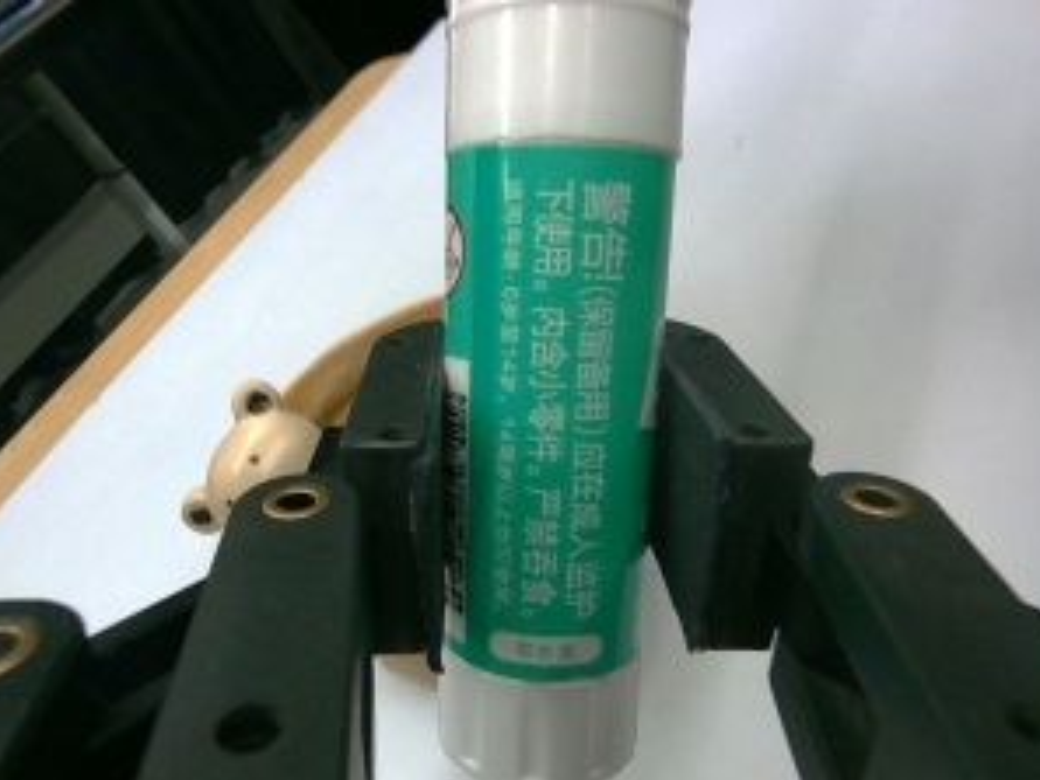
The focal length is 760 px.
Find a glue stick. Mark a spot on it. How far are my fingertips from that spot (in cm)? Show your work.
Where the fingertips would meet: at (519, 387), depth ≈ 10.8 cm
Glue stick: at (548, 435), depth ≈ 8.9 cm
Forward = object depth − fingertip depth = 8.9 − 10.8 = -1.9 cm
Right of the fingertips ≈ 0.3 cm
Down from the fingertips ≈ 0.6 cm
Straight-line distance = √(forward² + right² + down²) = √((-1.9)² + 0.3² + 0.6²) = 2.0 cm
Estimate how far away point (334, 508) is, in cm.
7.4
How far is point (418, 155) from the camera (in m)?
0.46
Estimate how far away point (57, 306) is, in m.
1.70
